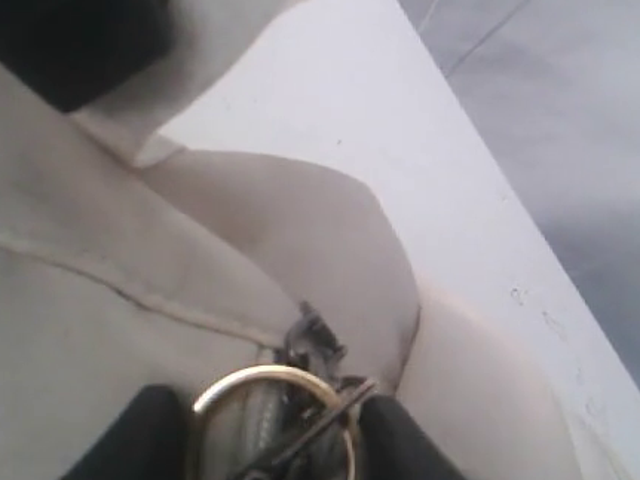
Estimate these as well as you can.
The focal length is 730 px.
Q: Is the point at (x=609, y=36) nearer to the point the photo was taken from than the point at (x=263, y=89)?
A: nope
Q: Please determine how far apart the point at (x=97, y=43) and the point at (x=599, y=161) are. Use inches.
A: 16.3 in
Q: Report the depth value at the point at (x=630, y=79). Use inches.
A: 17.1 in
Q: How far from the camera would you say the point at (x=502, y=177) is in inches?
A: 16.9 in
